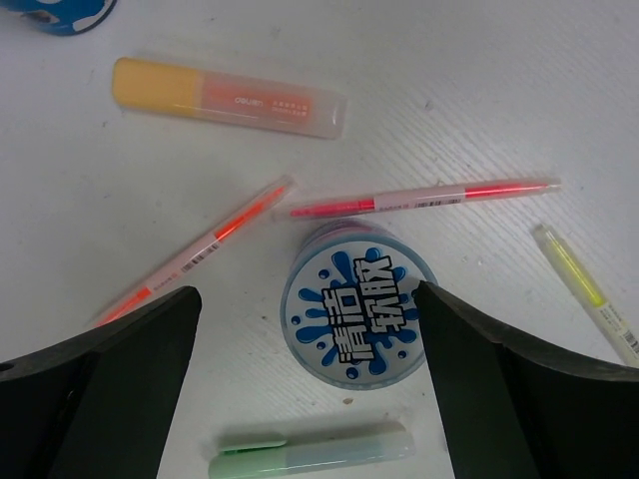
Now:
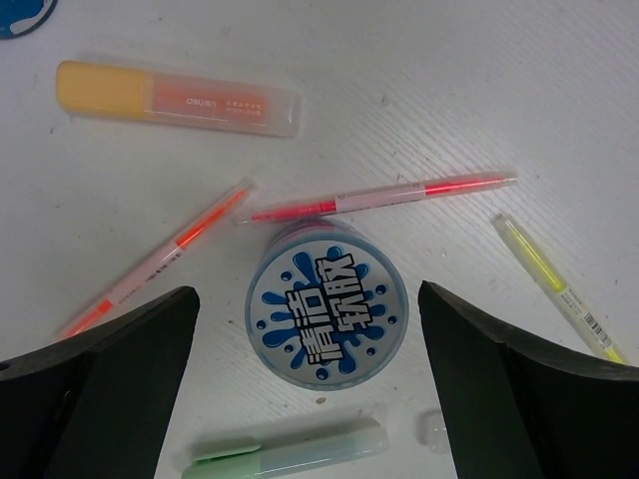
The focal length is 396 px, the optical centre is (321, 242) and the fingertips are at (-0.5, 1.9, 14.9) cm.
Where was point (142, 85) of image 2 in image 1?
[193, 83]
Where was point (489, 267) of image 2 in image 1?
[526, 278]
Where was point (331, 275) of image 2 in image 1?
[368, 276]
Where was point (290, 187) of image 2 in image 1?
[329, 186]
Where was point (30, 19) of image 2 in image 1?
[91, 17]
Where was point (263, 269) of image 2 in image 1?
[301, 266]
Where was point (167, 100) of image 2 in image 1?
[216, 98]
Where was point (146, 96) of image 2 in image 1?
[196, 94]
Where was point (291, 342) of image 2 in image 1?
[323, 340]
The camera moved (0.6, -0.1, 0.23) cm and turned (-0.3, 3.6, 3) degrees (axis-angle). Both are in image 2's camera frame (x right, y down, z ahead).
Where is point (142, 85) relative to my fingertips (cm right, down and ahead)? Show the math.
In image 1: (193, 83)
Lens distortion: small, but there's too little parallax to triangulate reliably
Depth by eye ≈ 19.0 cm
Right of the camera = (x − centre x) × depth / focal length = (142 − 321) × 19.0 / 396 = -8.6 cm
Down from the camera = (y − centre y) × depth / focal length = (85 − 242) × 19.0 / 396 = -7.5 cm
From the fingertips = (right, down, depth) − fingertips = (-8.6, -7.5, 19.0) − (-0.5, 1.9, 14.9) = (-8.1, -9.4, 4.1) cm
Between the fingers? no
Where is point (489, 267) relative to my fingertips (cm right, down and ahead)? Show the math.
In image 1: (526, 278)
Lens distortion: small
Without the rotation = (526, 278) rotated by (0.3, -3.6, -3) degrees = (497, 265)
Disparity in x = 497 − 489 = 8 px, too small to triangulate
Depth by eye ≈ 22.5 cm
Right of the camera = (x − centre x) × depth / focal length = (489 − 321) × 22.5 / 396 = 9.5 cm
Down from the camera = (y − centre y) × depth / focal length = (267 − 242) × 22.5 / 396 = 1.4 cm
From the fingertips = (right, down, depth) − fingertips = (9.5, 1.4, 22.5) − (-0.5, 1.9, 14.9) = (10.0, -0.5, 7.6) cm
Between the fingers? no
